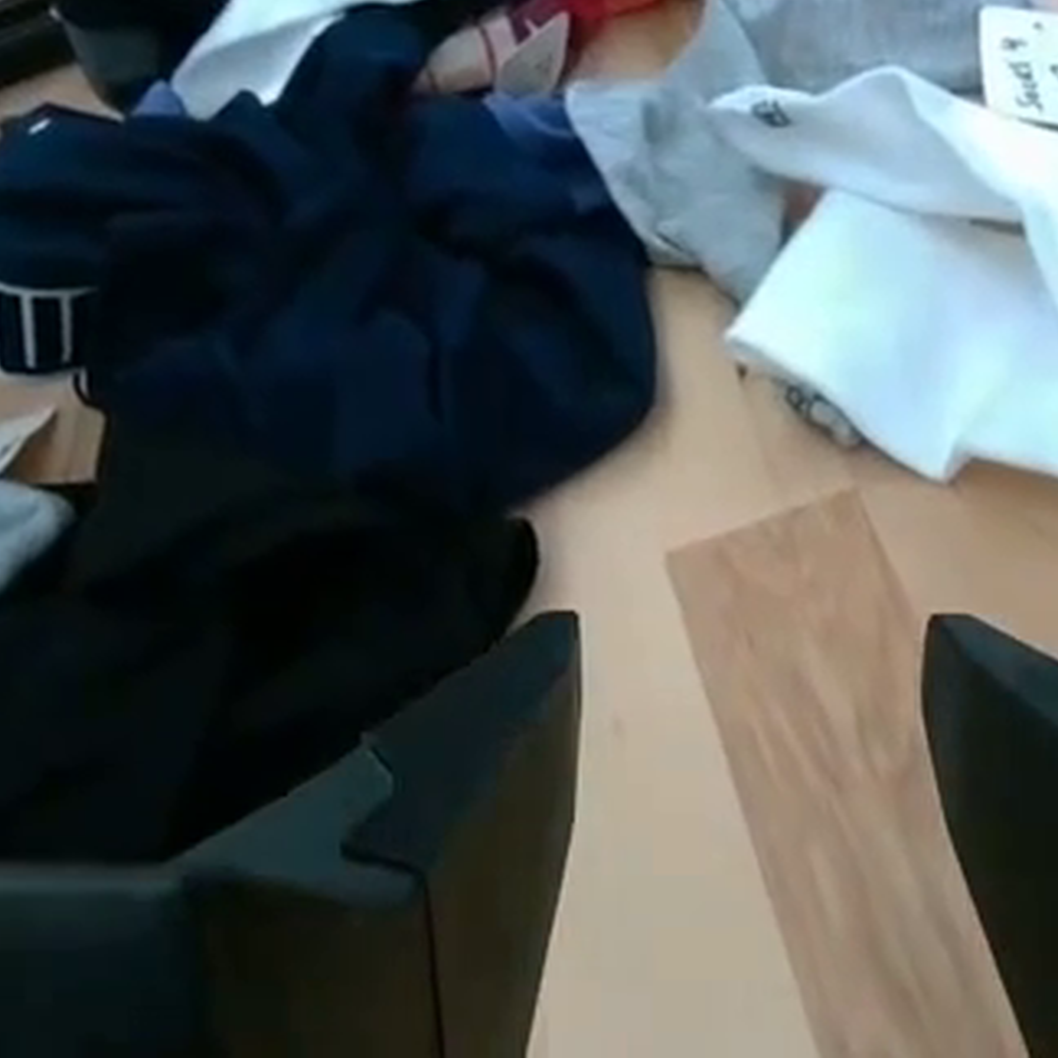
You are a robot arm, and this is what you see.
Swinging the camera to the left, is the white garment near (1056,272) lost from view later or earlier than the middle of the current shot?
Earlier
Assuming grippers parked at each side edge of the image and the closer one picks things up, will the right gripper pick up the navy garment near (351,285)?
No
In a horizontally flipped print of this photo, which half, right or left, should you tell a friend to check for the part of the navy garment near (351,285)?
Right
